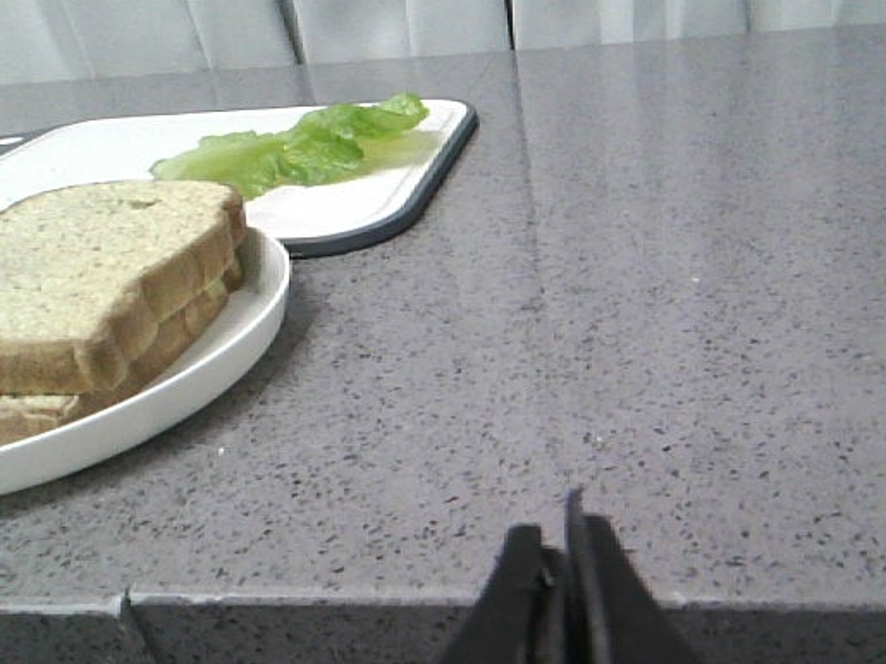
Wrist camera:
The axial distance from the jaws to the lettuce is 367 mm.
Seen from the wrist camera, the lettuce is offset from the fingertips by 122 mm to the left.
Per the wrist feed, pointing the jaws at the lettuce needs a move up.
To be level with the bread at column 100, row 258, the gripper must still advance 191 mm.
